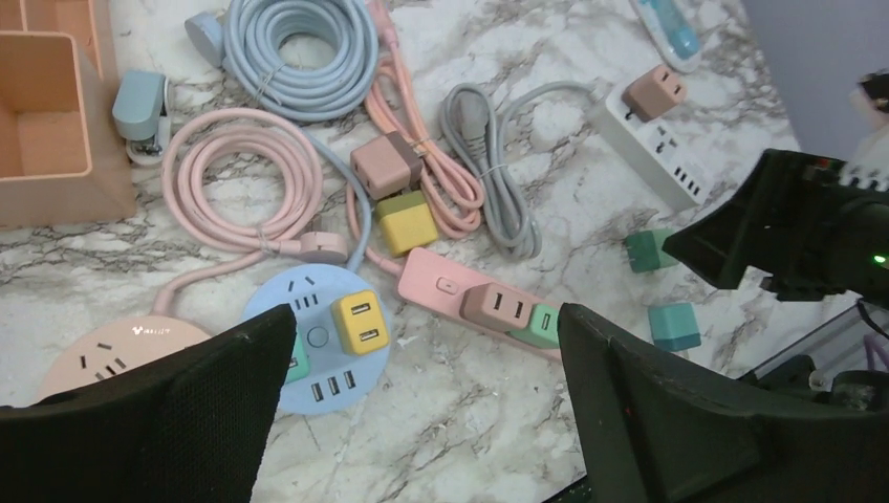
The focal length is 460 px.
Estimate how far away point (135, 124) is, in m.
0.288
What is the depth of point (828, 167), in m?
0.289
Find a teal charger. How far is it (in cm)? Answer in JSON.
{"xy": [671, 319], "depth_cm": 45.2}
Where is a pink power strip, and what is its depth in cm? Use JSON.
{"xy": [436, 280], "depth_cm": 36.7}
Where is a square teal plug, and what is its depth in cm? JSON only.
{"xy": [649, 259], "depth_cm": 45.6}
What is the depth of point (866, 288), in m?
0.274
